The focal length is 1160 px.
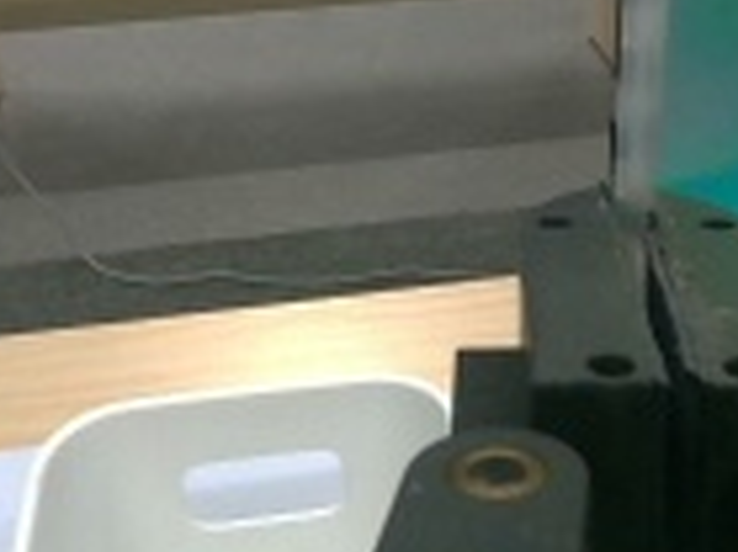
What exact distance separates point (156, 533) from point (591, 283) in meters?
0.230

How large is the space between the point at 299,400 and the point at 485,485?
226 mm

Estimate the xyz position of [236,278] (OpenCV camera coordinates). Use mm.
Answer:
(-184, 1, 1725)

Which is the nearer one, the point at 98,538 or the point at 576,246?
the point at 576,246

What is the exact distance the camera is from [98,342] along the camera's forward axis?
0.518 m

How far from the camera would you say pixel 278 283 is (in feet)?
5.623

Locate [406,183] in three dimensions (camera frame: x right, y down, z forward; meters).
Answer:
(0.070, -0.159, 1.959)

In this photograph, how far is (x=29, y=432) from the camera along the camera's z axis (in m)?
0.468

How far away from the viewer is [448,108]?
2177mm

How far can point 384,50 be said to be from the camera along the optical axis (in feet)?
7.910

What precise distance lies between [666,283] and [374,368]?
401mm

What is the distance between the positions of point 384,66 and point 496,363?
230.2 centimetres

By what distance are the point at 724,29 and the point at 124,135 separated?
2.092 meters

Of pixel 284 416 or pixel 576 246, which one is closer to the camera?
pixel 576 246

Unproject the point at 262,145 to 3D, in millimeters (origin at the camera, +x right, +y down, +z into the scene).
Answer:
(-180, -235, 2094)

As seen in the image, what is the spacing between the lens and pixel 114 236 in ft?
6.053

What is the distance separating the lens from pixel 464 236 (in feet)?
5.927

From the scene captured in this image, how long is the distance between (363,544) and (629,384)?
237 millimetres

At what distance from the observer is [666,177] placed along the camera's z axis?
0.129 metres

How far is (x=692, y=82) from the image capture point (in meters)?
0.121
